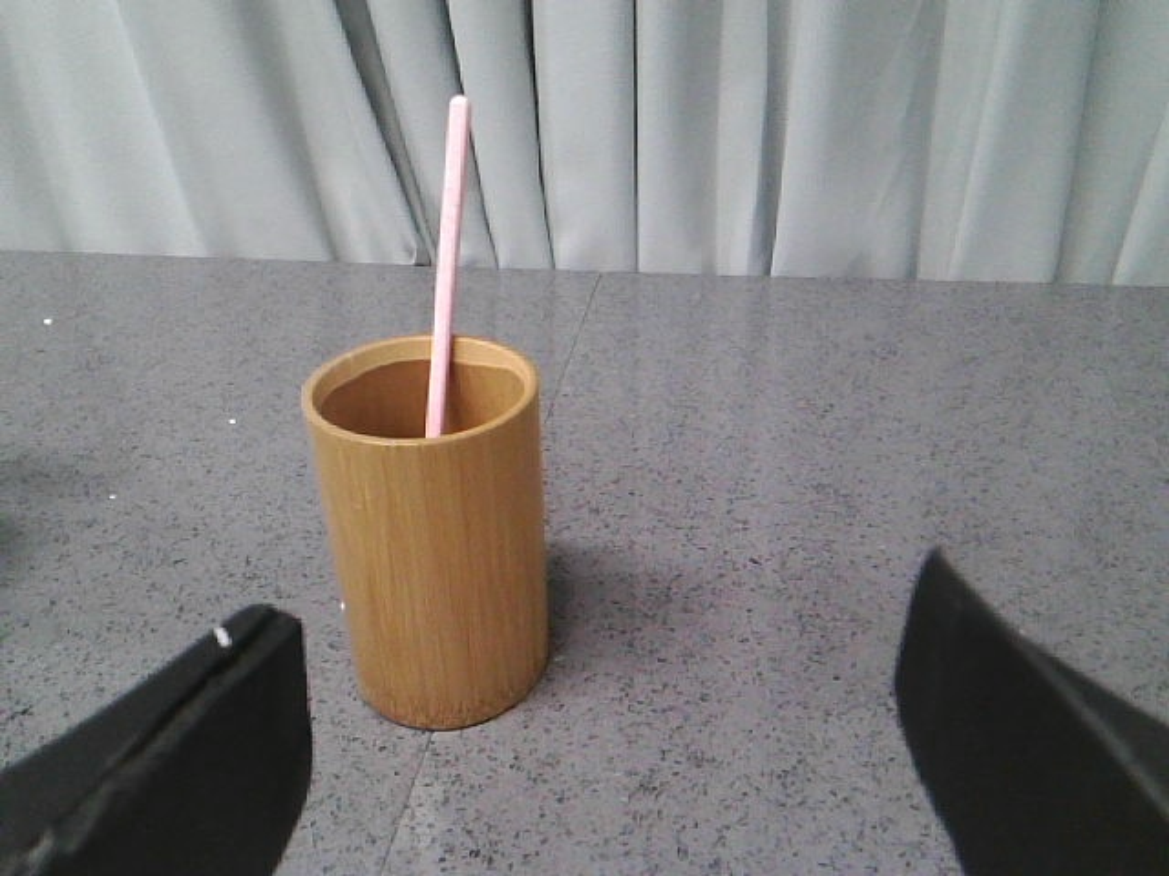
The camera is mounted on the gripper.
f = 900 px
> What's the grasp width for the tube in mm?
74 mm
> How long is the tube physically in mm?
149 mm
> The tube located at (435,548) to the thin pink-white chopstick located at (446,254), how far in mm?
105 mm
